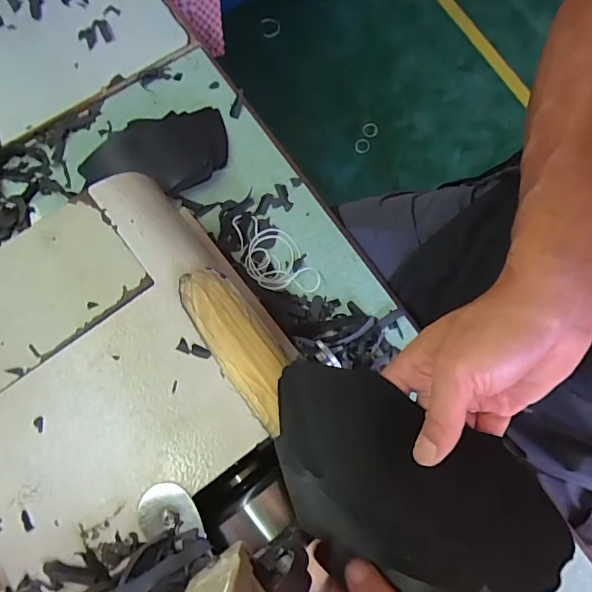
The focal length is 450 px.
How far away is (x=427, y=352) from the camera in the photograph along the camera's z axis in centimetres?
27.1

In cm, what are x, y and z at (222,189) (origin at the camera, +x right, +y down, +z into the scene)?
(-8.3, -12.1, 50.9)

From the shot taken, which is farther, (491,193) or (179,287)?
(491,193)

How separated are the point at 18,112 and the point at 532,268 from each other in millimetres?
571

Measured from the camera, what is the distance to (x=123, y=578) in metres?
0.268

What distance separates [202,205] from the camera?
50.0 centimetres

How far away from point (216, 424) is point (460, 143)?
60.10 inches

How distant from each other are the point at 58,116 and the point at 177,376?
1.316ft

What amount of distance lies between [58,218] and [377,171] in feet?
4.227

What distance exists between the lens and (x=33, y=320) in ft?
1.036

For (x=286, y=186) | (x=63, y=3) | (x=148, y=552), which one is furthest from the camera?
(x=63, y=3)

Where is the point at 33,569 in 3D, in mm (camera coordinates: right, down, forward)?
(-164, 170, 281)

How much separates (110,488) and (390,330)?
11.42 inches

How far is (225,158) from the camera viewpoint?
0.509m

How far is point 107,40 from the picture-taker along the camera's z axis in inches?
22.06

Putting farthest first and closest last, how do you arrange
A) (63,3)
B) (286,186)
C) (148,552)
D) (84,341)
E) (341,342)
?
(63,3) → (286,186) → (341,342) → (84,341) → (148,552)

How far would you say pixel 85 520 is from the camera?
0.287 metres

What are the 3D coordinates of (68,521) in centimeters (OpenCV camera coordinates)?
(-14.5, 14.3, 28.7)

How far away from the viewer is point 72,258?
327 mm

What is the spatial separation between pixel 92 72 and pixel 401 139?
123.7 centimetres

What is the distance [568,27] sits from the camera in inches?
11.01

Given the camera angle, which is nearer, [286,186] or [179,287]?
[179,287]

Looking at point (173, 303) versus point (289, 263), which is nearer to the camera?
point (173, 303)
